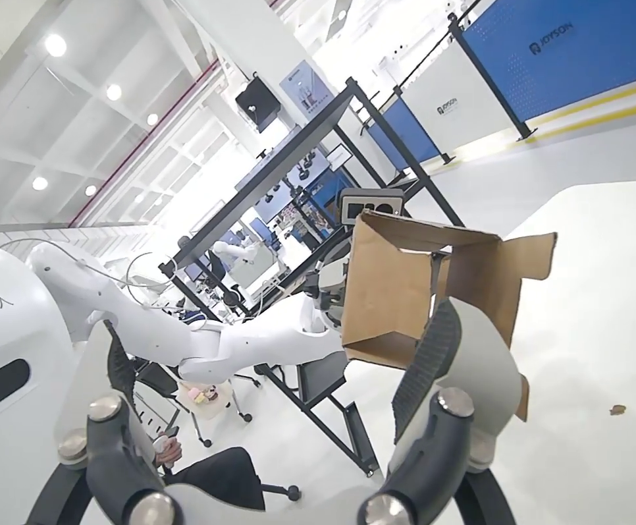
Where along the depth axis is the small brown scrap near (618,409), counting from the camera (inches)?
12.1 in
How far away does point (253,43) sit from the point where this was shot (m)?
3.225 m
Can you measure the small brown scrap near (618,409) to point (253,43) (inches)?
151.5 in
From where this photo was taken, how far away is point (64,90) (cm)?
358.9 cm
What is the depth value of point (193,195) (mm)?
5390 mm
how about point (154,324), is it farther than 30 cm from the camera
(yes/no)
yes
